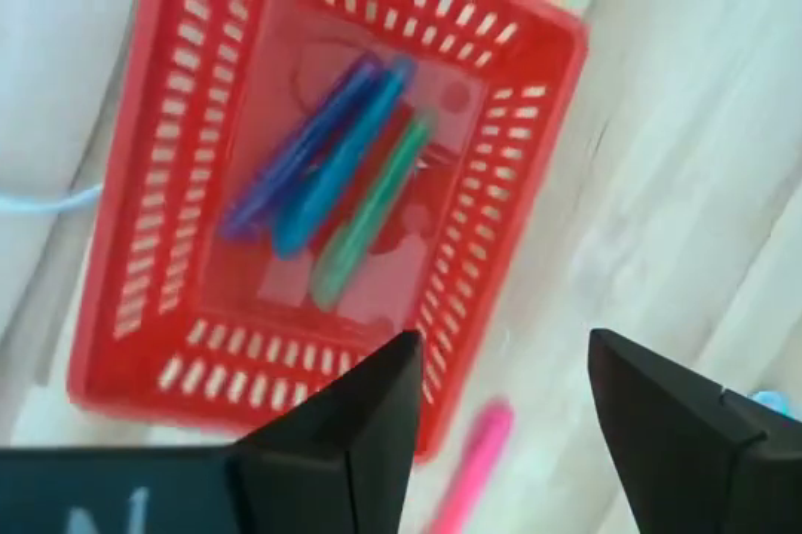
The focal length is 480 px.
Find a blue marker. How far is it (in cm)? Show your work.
Pixel: (302, 217)
Endpoints: (276, 251), (415, 66)
Span in the image = sqrt((415 - 276)**2 + (251 - 66)**2) = 231 px
Physical span ~ 8.9 cm
Distance from the camera = focal length * physical span / span in the image = 480 * 8.9 / 231 = 18.5 cm
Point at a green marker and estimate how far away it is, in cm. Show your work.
Pixel: (358, 232)
Endpoints: (314, 301), (429, 114)
Span in the image = sqrt((429 - 314)**2 + (301 - 114)**2) = 220 px
Physical span ~ 8.9 cm
Distance from the camera = focal length * physical span / span in the image = 480 * 8.9 / 220 = 19.4 cm
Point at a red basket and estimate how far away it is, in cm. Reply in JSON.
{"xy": [205, 349], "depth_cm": 17.5}
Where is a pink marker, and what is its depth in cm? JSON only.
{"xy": [489, 435], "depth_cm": 23.6}
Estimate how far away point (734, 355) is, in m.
0.258
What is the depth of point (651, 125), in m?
0.213
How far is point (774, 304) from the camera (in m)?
0.255
